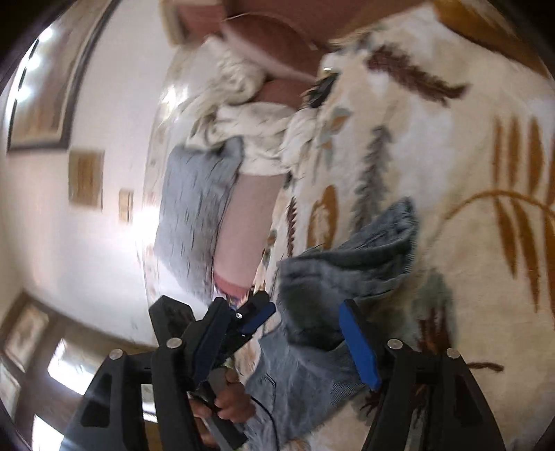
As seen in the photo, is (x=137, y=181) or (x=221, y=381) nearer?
(x=221, y=381)

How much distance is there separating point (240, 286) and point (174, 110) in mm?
801

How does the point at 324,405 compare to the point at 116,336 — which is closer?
the point at 324,405

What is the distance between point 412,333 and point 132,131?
1.139 metres

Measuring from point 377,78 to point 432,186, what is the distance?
0.203m

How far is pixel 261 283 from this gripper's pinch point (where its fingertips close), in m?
0.570

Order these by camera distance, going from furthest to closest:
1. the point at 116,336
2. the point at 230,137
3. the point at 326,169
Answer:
the point at 116,336 > the point at 230,137 > the point at 326,169

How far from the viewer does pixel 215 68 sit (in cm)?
63.4

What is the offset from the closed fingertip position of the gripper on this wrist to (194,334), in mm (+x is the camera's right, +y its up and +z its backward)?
(-38, -2, 49)

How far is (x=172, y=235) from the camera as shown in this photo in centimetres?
78.0

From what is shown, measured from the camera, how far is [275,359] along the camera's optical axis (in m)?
0.361

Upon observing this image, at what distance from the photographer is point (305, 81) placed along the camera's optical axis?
0.505 m

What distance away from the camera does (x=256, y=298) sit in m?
0.213

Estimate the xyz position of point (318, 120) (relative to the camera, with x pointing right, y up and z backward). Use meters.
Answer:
(0.084, 0.281, -0.419)

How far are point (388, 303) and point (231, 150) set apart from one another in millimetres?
593

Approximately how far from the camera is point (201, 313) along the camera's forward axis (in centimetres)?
125.1

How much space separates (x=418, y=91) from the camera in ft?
0.462

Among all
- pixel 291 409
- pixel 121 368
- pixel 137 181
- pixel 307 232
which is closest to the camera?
pixel 121 368

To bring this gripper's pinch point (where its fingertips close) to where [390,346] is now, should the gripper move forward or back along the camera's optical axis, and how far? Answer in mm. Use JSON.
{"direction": "back", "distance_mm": 58}

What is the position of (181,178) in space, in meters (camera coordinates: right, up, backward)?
(-0.350, 0.233, -0.665)

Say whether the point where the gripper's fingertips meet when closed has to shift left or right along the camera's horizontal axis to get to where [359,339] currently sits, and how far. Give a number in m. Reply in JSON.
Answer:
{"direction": "right", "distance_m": 0.034}

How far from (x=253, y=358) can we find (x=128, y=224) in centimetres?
90.9

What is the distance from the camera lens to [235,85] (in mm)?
534

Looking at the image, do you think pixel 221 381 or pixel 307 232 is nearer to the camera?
pixel 221 381

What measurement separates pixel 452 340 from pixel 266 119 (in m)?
0.567

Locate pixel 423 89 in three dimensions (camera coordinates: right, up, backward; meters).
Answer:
(0.141, 0.154, -0.133)

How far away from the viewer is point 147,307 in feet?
3.892
